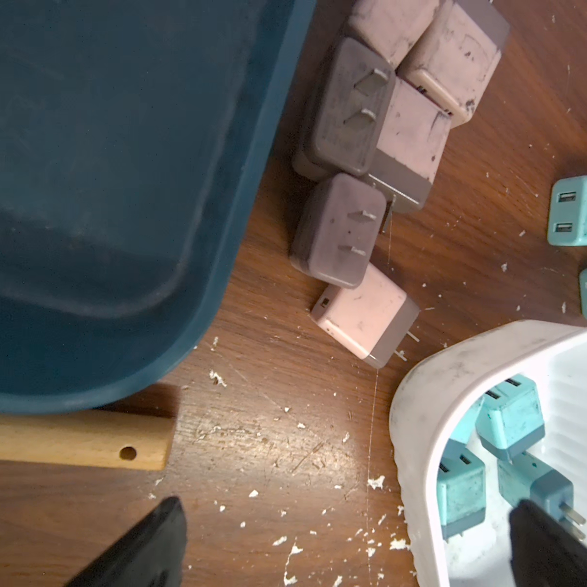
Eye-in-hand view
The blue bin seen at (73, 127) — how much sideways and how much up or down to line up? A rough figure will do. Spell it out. Left by eleven centimetres and up by nine centimetres
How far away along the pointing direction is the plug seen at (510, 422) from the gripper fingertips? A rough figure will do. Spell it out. Ten centimetres
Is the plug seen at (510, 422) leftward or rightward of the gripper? Right
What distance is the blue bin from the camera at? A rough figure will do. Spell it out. Thirteen centimetres
